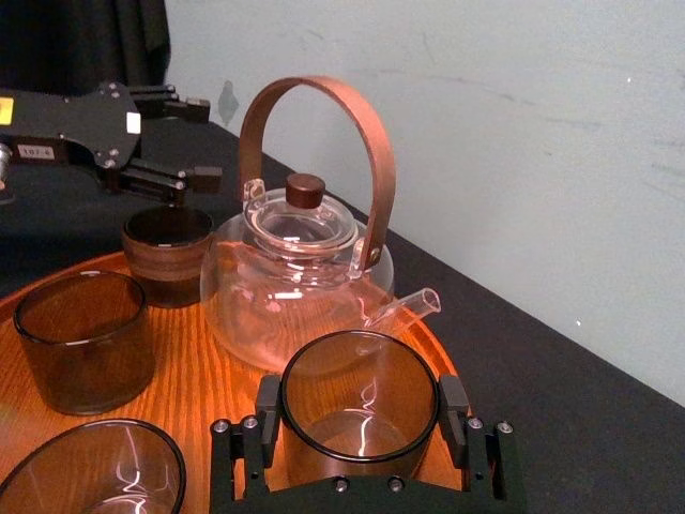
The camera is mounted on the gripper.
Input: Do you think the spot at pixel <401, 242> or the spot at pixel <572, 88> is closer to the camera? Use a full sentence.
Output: Of the spot at pixel <401, 242> and the spot at pixel <572, 88>, the lower depth value goes to the spot at pixel <572, 88>.
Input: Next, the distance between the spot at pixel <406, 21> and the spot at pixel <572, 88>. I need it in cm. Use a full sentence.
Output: Taking depth into account, the spot at pixel <406, 21> and the spot at pixel <572, 88> are 18.8 centimetres apart.
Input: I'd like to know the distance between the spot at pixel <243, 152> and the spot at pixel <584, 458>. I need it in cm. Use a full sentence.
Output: The actual distance between the spot at pixel <243, 152> and the spot at pixel <584, 458> is close to 31.2 centimetres.
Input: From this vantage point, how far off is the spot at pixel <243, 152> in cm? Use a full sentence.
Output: From the viewpoint of this photo, the spot at pixel <243, 152> is 30.3 centimetres away.
